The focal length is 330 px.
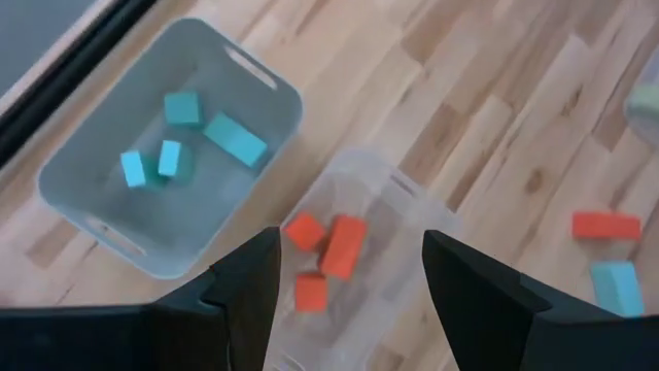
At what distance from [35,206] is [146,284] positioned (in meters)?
0.13

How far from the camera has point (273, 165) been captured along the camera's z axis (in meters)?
0.36

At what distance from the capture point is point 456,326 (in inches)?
3.31

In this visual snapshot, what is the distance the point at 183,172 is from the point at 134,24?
182 millimetres

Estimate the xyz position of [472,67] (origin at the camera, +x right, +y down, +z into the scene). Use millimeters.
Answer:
(174, -150, 411)

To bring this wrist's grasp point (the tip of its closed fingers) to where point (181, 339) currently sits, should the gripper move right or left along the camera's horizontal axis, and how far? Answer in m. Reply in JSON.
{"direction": "left", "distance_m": 0.032}

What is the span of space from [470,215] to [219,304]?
0.38 meters

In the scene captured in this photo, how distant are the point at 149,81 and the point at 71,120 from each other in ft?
0.35

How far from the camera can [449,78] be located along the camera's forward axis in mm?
405

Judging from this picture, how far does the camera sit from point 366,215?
375 millimetres

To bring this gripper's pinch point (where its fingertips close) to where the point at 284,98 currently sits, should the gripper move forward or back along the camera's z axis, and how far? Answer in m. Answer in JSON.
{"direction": "forward", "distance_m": 0.205}

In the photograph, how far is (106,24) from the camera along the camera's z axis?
0.34 m

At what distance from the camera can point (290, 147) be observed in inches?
14.51

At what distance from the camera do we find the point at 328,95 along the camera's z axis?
0.38m

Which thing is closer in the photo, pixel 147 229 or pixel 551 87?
pixel 147 229

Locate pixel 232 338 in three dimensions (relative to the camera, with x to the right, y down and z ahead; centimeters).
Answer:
(-2.0, 3.0, 6.6)

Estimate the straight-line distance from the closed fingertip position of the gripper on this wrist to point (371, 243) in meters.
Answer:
0.27

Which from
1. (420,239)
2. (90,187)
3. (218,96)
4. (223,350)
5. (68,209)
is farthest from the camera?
(420,239)

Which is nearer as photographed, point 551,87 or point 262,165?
point 262,165

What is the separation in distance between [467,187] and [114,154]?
15.11 inches

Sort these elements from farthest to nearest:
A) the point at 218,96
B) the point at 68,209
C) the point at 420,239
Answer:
the point at 420,239 > the point at 218,96 > the point at 68,209

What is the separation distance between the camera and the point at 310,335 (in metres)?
0.35

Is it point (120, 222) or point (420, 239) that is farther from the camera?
point (420, 239)

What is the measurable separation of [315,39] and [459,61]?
17.9 cm

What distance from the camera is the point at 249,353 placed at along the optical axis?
0.249ft

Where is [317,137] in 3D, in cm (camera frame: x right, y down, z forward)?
(-1.6, -5.7, 37.4)

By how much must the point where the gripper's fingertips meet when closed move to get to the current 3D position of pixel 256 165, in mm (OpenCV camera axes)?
(-90, -44, 247)
